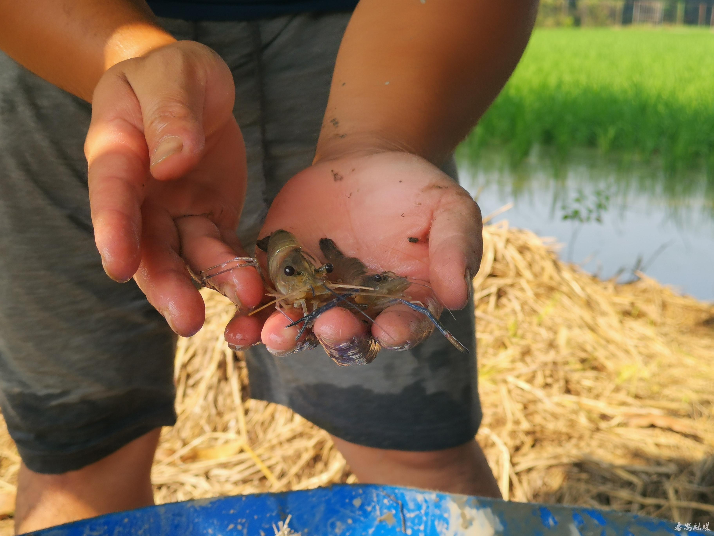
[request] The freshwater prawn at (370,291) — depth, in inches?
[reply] The depth is 20.3 inches.
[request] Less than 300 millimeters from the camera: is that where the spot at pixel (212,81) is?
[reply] no
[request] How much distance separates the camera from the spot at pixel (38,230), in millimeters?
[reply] I'd estimate 599 millimeters.
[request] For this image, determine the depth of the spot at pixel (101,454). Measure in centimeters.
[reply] About 64.4 centimeters from the camera.
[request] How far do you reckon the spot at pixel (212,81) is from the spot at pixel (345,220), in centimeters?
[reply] Around 10.4 centimeters.
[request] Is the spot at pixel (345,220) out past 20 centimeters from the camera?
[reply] yes
